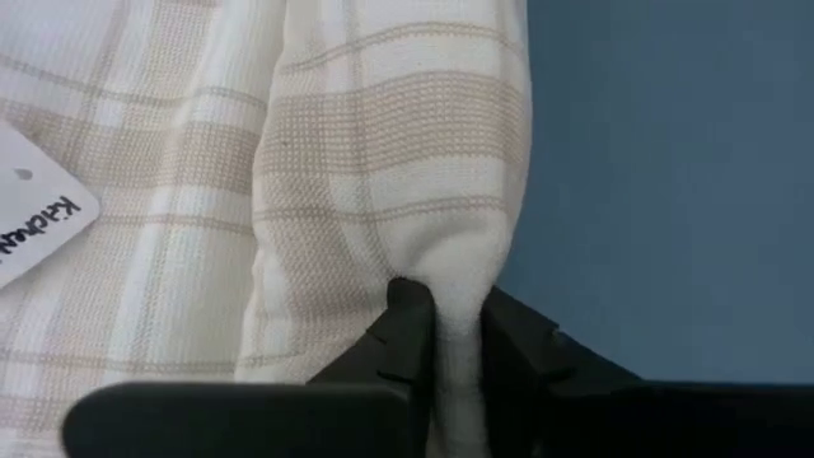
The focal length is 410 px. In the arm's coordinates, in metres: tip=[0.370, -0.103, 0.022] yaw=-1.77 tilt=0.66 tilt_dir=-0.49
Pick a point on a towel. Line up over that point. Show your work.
Towel: pixel (459, 286)
Spot straight below the gripper: (448, 305)
Offset right in the image ≈ -0.003 m
Offset up in the image ≈ 0.003 m
Image right, in the arm's axes = (cos(yaw), sin(yaw)) = (cos(-1.77), sin(-1.77)) = (-0.198, -0.980)
Image up, in the arm's axes = (-sin(yaw), cos(yaw)) = (0.980, -0.198)
Move = offset right × image right + offset up × image up = -0.003 × (-0.198, -0.980) + 0.003 × (0.980, -0.198) = (0.004, 0.002) m
Target = tip + move = (0.370, -0.103) + (0.004, 0.002) = (0.374, -0.101) m
Length of the move = √(0.004² + 0.002²) = 0.004 m
Lined up before the move (within 0.02 m)? 0.004 < 0.02, so yes
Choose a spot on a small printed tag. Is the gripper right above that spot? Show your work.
Small printed tag: pixel (31, 209)
Spot straight below the gripper: (448, 305)
Offset right in the image ≈ -0.119 m
Offset up in the image ≈ 0.029 m
Image right, in the arm's axes = (cos(yaw), sin(yaw)) = (cos(-1.77), sin(-1.77)) = (-0.198, -0.980)
Image up, in the arm's axes = (-sin(yaw), cos(yaw)) = (0.980, -0.198)
Move = offset right × image right + offset up × image up = -0.119 × (-0.198, -0.980) + 0.029 × (0.980, -0.198) = (0.052, 0.111) m
Target = tip + move = (0.370, -0.103) + (0.052, 0.111) = (0.422, 0.008) m
Length of the move = √(0.052² + 0.111²) = 0.123 m
Lined up (within 0.02 m)? 0.123 ≥ 0.02, so no
